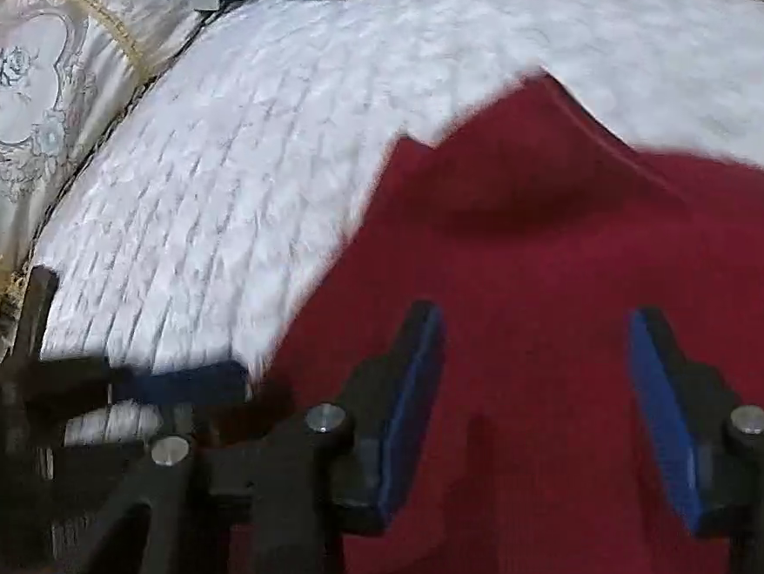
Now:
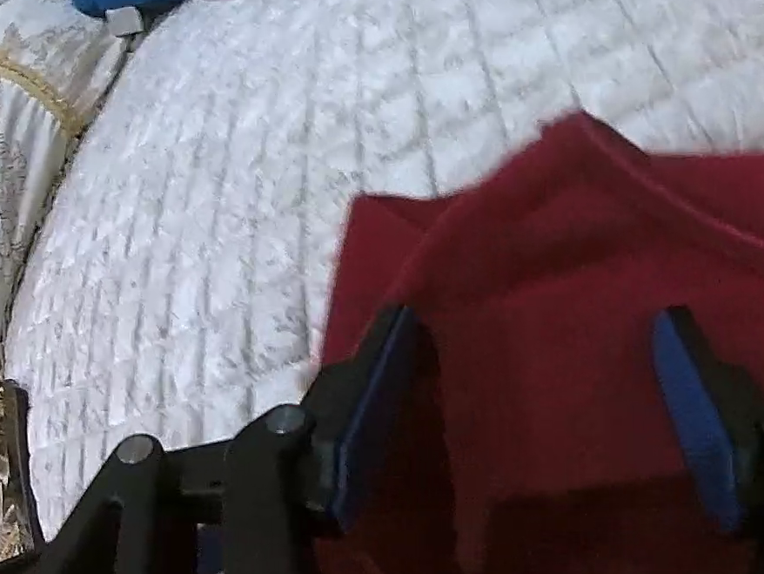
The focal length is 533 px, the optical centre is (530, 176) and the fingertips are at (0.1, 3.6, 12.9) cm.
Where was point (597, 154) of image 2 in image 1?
[556, 108]
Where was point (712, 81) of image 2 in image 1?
[652, 116]
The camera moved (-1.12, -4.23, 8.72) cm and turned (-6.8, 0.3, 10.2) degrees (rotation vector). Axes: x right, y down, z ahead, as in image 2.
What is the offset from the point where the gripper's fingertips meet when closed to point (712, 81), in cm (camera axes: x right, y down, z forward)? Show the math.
Same point in image 1: (652, 116)
Lens distortion: too large to triangulate
Estimated depth ≈ 17.7 cm
Right of the camera ≈ 6.4 cm
Down from the camera ≈ -3.3 cm
From the fingertips = (right, down, depth) − fingertips = (6.4, -3.3, 17.7) − (0.1, 3.6, 12.9) = (6.3, -6.9, 4.8) cm
If I closed now, would that point be between the fingertips? no
